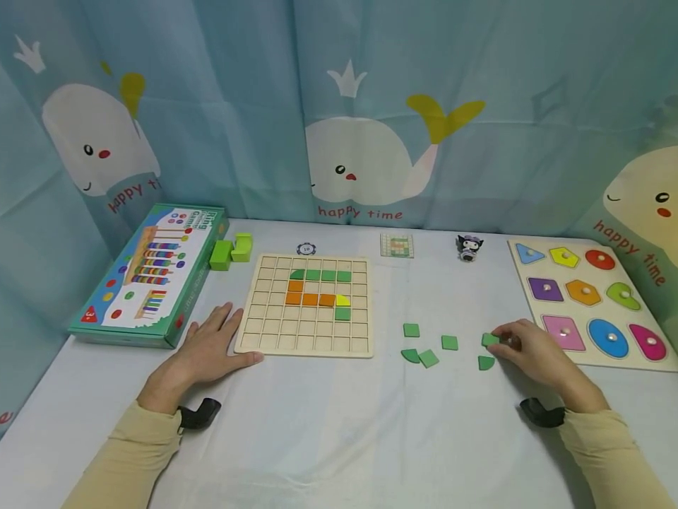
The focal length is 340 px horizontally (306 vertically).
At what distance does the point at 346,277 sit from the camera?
645mm

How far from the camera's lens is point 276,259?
66.7 cm

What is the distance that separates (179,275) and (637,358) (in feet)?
2.553

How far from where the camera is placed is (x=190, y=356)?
44.5 centimetres

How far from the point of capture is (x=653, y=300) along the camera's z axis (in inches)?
24.60

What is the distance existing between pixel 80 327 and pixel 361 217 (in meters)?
0.527

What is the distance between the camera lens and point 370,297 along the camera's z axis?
61.4 centimetres

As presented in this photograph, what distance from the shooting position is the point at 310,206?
693mm

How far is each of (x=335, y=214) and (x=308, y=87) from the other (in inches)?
11.71

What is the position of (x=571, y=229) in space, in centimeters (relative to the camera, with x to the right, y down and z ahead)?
(54.0, -6.5, 76.7)

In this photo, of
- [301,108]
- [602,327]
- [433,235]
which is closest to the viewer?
[301,108]

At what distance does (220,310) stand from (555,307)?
0.603 m

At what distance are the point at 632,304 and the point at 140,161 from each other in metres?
1.032

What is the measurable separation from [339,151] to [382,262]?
25.3cm

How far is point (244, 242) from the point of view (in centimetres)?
68.2

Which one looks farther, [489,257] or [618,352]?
[489,257]

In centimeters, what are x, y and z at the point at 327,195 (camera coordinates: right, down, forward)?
(-2.2, -12.9, 66.0)

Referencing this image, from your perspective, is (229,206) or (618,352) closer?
(618,352)

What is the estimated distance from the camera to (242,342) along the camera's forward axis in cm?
54.5

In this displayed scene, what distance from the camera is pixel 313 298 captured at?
1.989 ft

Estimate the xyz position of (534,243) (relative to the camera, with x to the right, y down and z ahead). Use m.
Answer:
(0.430, -0.027, 0.727)

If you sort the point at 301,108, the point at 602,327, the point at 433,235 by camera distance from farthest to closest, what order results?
the point at 433,235 > the point at 602,327 > the point at 301,108

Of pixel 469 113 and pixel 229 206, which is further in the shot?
pixel 229 206
